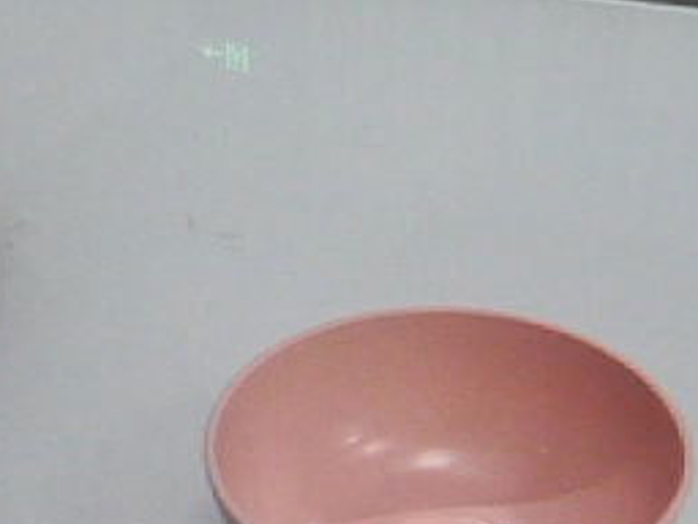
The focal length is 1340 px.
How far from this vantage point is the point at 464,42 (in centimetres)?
82.6

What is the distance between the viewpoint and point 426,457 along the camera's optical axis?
437 millimetres

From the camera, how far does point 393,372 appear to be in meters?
0.438

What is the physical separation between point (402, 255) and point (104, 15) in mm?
352

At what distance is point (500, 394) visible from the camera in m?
0.437

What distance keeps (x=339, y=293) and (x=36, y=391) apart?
0.131 m

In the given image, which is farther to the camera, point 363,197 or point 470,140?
point 470,140

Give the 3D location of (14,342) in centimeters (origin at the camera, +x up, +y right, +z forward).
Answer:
(-3.1, -12.7, 52.2)

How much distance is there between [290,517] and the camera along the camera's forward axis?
0.406 meters

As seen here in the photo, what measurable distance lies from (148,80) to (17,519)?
0.377 m

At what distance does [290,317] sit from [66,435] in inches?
4.28

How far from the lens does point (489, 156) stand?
2.238 feet

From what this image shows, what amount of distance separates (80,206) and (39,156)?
2.39 inches

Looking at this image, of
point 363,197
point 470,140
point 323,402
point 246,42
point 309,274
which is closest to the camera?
point 323,402

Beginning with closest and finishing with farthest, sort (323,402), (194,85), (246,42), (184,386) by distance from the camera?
(323,402), (184,386), (194,85), (246,42)

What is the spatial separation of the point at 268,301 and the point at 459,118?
8.54 inches

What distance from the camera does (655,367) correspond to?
512mm

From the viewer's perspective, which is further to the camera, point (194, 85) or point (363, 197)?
point (194, 85)

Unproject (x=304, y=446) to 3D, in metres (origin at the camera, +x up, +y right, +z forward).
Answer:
(-0.058, -0.014, 0.421)

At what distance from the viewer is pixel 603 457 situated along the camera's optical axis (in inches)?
16.21

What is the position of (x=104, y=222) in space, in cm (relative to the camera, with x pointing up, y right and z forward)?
(1.7, -10.9, 61.2)

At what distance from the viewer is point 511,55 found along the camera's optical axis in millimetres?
809

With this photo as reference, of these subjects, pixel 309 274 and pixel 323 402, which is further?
pixel 309 274
